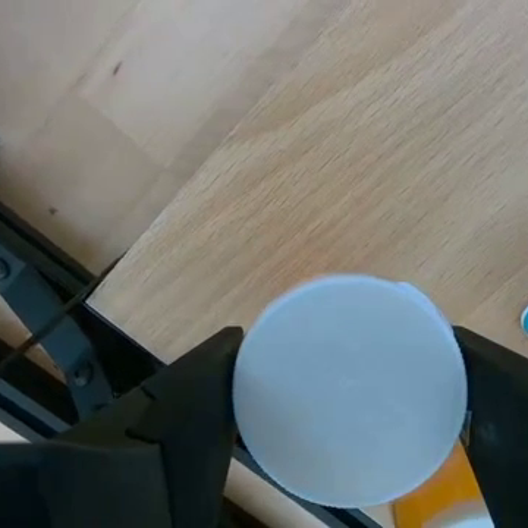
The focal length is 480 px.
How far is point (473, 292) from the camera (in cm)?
17.6
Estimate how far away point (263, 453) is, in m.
0.090
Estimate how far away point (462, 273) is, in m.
0.174
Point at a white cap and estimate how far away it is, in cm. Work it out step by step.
Position in the image: (352, 389)
Edge pixels: (233, 391), (465, 391)
Size in pixels = 465 - 233 = 232 px
Actual size: about 4.3 cm
Depth = focal length * actual size / size in pixels = 480 * 4.3 / 232 = 8.9 cm
